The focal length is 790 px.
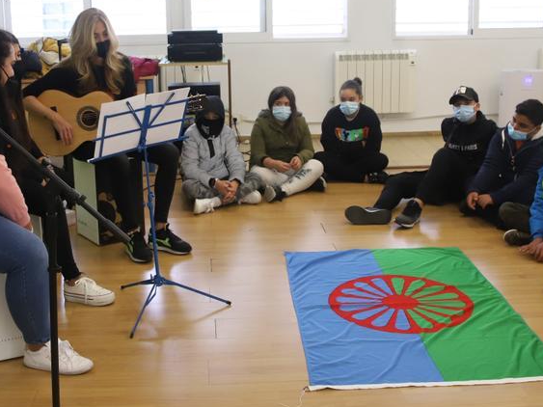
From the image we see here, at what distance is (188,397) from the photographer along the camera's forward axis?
2936 millimetres

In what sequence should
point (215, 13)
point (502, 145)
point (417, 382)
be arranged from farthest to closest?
point (215, 13), point (502, 145), point (417, 382)

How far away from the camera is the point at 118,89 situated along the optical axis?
4.53m

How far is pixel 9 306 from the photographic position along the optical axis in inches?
120

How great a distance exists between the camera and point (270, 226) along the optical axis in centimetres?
496

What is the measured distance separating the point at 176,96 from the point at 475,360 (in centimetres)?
171

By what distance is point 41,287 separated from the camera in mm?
2989

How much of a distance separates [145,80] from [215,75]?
151 centimetres

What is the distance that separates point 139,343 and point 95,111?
1.67m

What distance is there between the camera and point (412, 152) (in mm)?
7019

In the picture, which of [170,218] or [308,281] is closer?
[308,281]

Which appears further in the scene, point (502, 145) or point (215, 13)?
point (215, 13)

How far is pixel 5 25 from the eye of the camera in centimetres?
717

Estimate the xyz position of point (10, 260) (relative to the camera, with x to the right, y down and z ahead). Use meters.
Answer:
(-0.97, 0.21, 2.90)

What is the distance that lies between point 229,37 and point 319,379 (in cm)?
484

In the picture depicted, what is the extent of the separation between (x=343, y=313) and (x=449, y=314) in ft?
1.56

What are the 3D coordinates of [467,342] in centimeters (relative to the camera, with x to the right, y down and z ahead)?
(81, 57, 335)

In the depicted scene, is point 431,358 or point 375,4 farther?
point 375,4

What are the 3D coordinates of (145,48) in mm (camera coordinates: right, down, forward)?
(-1181, -1446, 7248)

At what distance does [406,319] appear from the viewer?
3.57 metres

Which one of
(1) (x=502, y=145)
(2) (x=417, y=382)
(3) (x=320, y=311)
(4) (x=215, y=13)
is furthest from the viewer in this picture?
(4) (x=215, y=13)

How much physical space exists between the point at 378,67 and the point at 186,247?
3686 mm

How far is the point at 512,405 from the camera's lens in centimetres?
289
